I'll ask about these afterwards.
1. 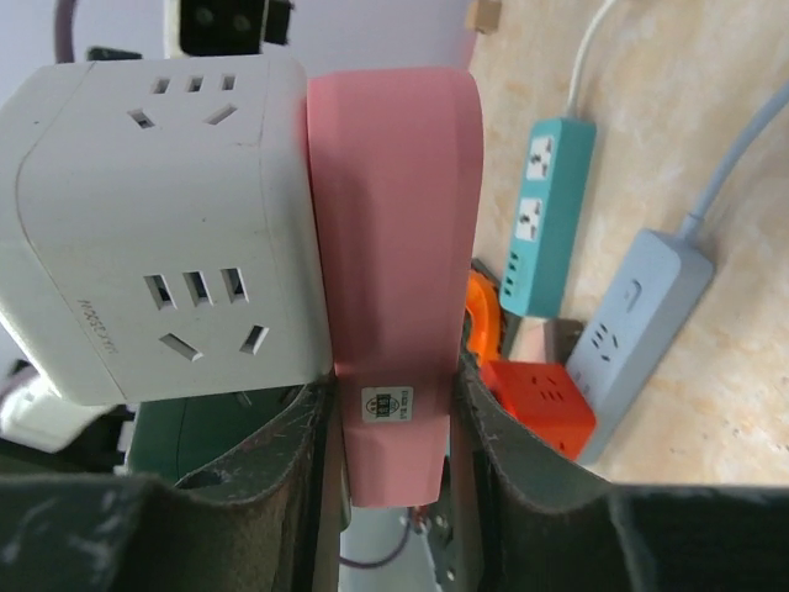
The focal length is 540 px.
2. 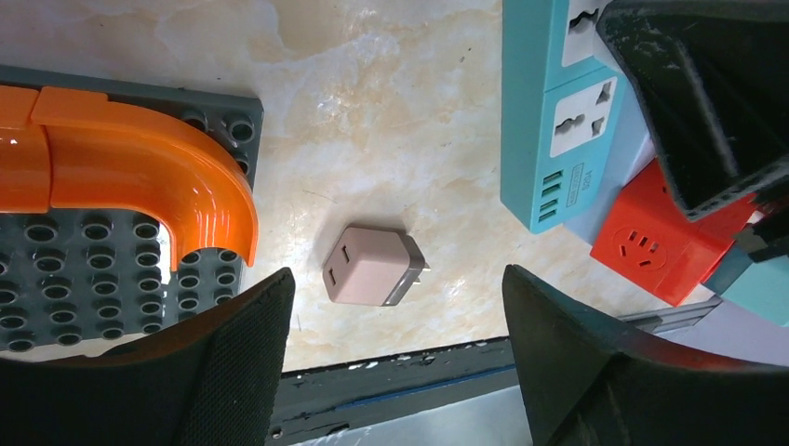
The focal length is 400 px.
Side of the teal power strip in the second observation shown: right.
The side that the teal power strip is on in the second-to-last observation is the right.
